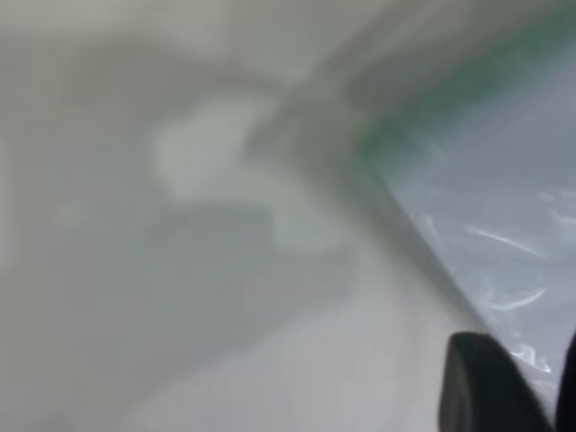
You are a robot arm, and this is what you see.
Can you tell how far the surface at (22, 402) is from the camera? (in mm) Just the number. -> 247
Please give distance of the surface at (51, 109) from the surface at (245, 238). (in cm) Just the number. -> 8.3
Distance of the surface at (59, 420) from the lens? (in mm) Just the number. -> 251
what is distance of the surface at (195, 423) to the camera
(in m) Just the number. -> 0.266
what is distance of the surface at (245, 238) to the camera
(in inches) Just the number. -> 10.3
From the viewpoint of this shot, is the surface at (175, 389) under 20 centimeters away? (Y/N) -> N
